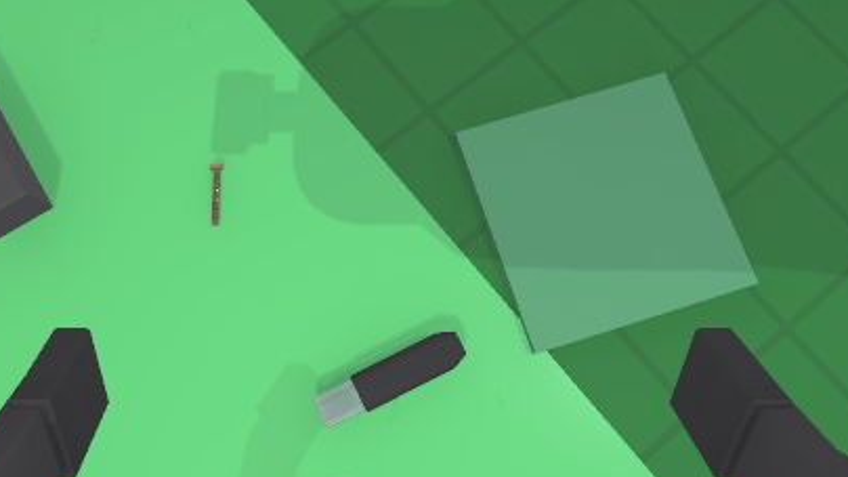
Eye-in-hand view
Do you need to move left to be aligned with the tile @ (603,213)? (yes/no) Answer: No.
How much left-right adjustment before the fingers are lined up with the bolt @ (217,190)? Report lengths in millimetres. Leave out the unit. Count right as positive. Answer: -58
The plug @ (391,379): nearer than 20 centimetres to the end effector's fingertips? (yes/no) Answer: Yes.
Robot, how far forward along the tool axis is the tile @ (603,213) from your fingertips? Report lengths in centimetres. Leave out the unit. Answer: 12
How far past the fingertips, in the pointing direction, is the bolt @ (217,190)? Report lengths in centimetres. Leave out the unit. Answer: 13
